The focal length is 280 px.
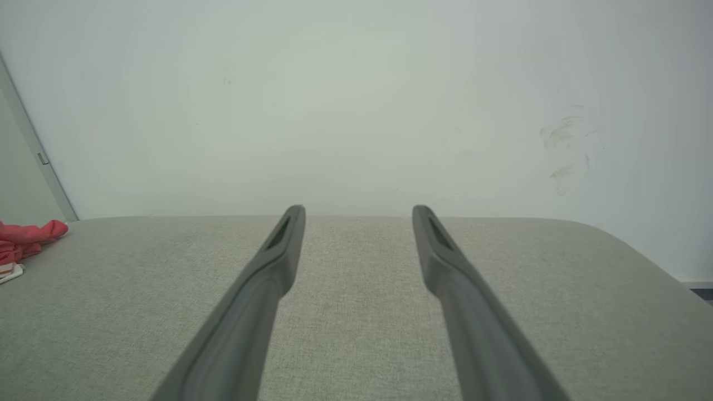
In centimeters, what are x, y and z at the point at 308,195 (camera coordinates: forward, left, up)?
(70.8, 12.3, 0.6)

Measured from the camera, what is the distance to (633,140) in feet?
1.82

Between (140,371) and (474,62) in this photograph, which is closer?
(140,371)

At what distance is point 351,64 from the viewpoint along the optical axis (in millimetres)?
577

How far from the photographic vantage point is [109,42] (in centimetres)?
62.6

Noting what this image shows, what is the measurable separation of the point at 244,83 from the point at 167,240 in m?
0.38

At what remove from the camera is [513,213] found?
2.139ft

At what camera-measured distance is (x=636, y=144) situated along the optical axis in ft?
1.83

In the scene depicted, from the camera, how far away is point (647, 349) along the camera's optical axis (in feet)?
0.74

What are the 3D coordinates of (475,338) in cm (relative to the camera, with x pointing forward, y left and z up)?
(6.1, -2.7, -3.2)

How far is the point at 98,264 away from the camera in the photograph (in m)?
0.38

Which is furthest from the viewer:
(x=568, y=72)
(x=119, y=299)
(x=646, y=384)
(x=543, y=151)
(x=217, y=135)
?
(x=217, y=135)

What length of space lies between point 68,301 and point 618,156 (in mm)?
987

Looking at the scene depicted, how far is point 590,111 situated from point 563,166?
12.2 centimetres

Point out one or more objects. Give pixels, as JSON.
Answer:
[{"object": "dark skirting", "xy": [707, 294]}]

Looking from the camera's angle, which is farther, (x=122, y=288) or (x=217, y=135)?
(x=217, y=135)

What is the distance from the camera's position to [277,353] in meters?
0.24

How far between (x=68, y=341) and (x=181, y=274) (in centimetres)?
12.2
